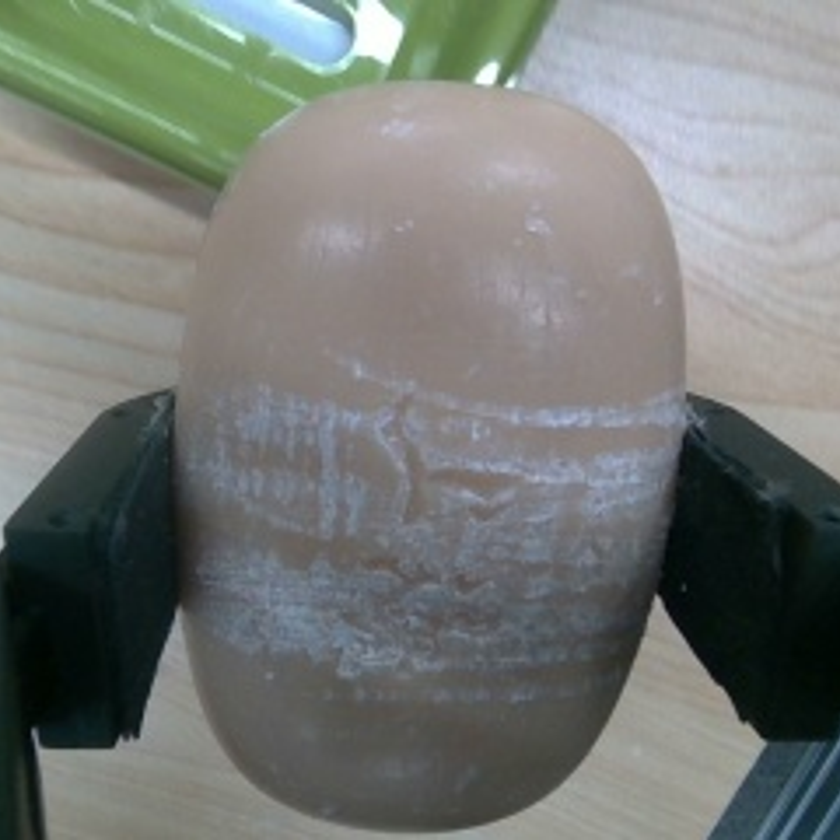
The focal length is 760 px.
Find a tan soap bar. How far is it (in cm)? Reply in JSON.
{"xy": [428, 397], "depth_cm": 7.2}
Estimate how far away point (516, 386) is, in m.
0.072
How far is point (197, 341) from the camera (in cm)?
8.0
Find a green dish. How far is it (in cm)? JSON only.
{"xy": [176, 82], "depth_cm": 11.1}
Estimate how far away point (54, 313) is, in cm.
15.1
